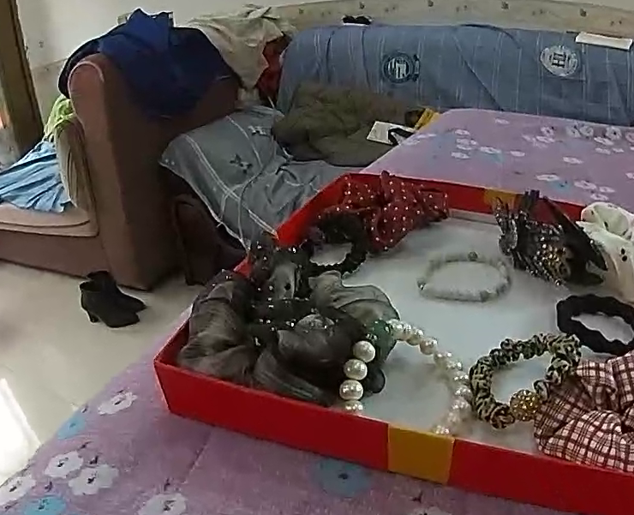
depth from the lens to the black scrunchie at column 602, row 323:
276 millimetres.
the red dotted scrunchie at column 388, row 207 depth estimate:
354 millimetres.
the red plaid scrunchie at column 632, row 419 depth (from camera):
177 millimetres.
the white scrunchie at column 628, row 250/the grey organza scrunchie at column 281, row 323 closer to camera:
The grey organza scrunchie.
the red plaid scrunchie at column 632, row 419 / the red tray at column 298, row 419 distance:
138 millimetres.
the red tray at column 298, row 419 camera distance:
202 millimetres.
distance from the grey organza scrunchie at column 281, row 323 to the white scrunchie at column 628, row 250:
219 millimetres.
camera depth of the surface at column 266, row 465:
208 millimetres.
